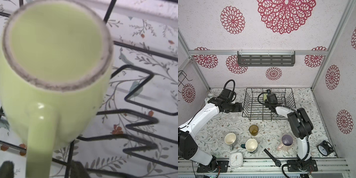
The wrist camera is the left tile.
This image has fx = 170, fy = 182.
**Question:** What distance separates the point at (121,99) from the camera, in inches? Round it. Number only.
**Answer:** 9

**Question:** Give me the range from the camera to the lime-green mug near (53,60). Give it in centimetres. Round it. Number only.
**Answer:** 8

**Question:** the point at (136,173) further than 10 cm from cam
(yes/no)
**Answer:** Yes.

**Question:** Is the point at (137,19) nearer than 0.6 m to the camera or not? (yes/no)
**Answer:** Yes.

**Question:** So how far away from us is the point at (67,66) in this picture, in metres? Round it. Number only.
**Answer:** 0.08

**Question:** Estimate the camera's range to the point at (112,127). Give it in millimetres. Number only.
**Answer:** 217

